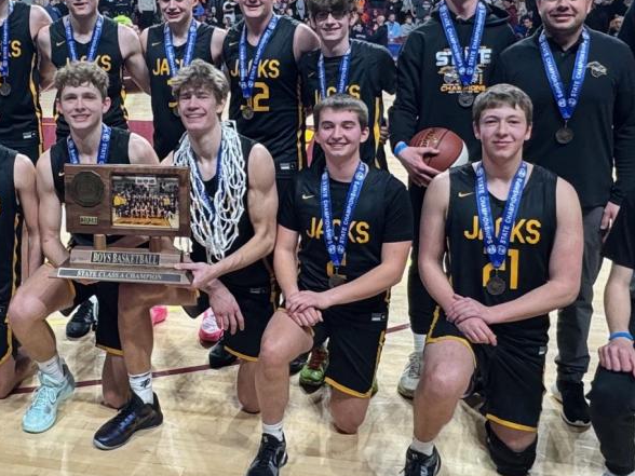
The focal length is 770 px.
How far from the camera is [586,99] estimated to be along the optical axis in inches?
133

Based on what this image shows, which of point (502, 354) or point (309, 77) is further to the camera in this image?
point (309, 77)

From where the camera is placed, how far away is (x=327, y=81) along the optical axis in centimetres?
378

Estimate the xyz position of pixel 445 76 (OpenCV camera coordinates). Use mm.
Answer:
(573, -748, 3613)

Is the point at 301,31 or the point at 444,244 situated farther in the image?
the point at 301,31

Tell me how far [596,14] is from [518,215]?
14492 millimetres

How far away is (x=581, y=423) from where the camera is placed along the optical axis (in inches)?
148

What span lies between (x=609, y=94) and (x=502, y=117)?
2.17 feet

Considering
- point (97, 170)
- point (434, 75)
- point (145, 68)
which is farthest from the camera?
point (145, 68)

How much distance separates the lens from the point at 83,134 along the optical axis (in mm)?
3318

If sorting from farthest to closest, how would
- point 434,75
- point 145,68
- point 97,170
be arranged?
point 145,68 → point 434,75 → point 97,170

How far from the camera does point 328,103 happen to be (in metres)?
3.08

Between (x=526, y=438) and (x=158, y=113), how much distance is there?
2.41 m

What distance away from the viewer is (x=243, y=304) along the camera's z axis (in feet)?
11.4

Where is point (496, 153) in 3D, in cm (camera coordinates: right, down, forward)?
(66, -33, 306)

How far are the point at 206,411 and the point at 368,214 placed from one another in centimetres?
123

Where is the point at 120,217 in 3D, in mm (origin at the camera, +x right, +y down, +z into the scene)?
(-806, -81, 3099)

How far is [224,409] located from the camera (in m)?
3.72

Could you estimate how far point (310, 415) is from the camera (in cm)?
371

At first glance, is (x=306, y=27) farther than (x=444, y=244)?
Yes

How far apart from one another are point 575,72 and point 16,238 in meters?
2.55

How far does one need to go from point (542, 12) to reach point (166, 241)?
186 centimetres

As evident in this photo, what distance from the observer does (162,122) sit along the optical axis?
4.20 m
